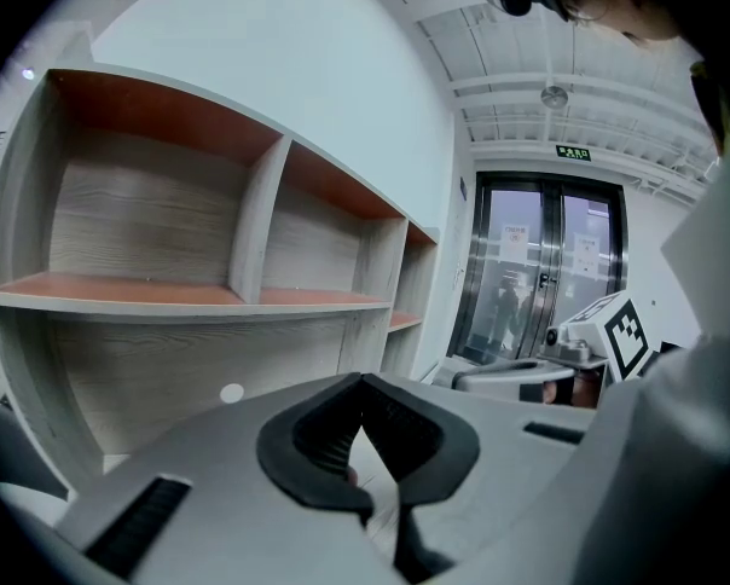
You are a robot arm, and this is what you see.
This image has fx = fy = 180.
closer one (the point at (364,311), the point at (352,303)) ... point at (352,303)
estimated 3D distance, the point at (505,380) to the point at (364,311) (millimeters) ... 374
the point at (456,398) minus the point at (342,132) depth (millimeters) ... -286
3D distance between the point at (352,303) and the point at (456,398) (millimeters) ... 256
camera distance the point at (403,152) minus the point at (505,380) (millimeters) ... 442
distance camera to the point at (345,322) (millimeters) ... 508
